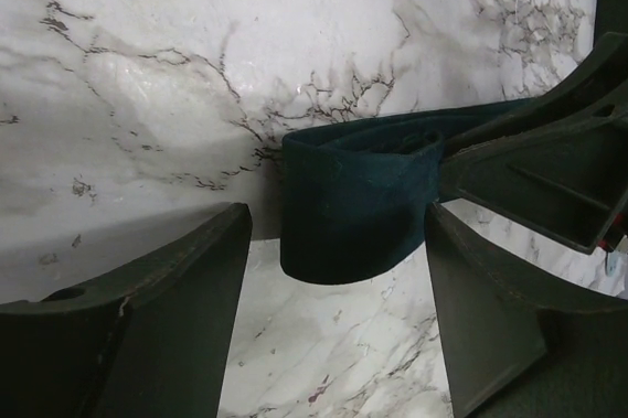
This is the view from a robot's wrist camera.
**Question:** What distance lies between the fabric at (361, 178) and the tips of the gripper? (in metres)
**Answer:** About 0.016 m from the fabric at (361, 178).

